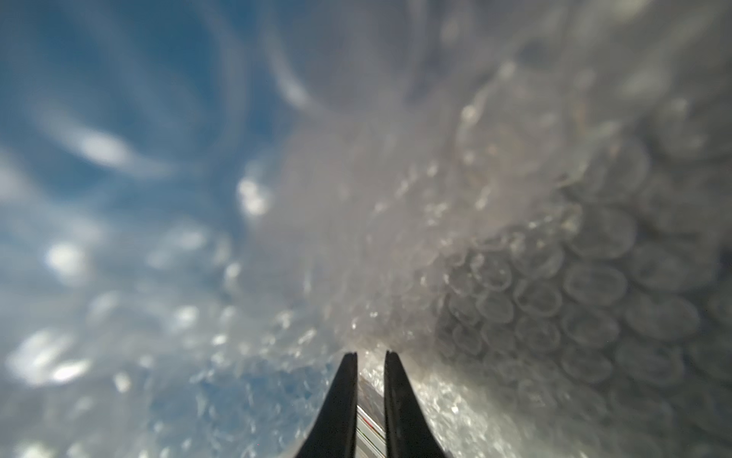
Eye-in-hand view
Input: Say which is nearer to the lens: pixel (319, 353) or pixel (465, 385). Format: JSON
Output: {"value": "pixel (465, 385)"}
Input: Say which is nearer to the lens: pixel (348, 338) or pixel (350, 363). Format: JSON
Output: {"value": "pixel (350, 363)"}
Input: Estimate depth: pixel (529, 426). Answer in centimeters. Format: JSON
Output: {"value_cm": 7.7}
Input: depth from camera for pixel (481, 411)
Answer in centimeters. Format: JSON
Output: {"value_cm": 8.8}
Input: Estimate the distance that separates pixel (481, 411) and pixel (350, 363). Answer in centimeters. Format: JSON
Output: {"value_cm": 4.8}
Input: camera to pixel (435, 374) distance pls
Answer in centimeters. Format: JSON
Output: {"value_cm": 9.6}
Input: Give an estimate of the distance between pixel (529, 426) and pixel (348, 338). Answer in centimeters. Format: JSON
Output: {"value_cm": 6.5}
